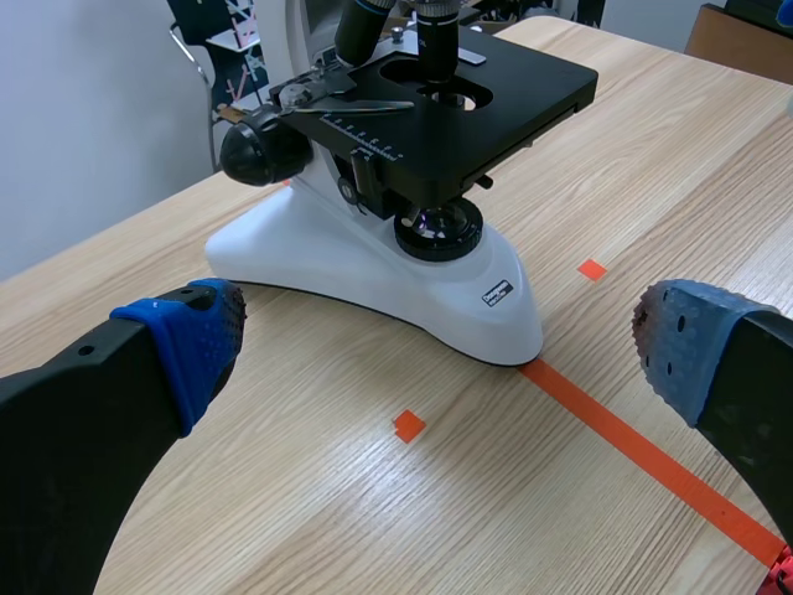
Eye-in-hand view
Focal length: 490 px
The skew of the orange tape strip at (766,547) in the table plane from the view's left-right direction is 49°.
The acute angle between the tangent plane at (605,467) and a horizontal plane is 0°.
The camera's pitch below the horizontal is 49°.
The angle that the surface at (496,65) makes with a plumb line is 89°.
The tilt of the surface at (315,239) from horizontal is 28°.
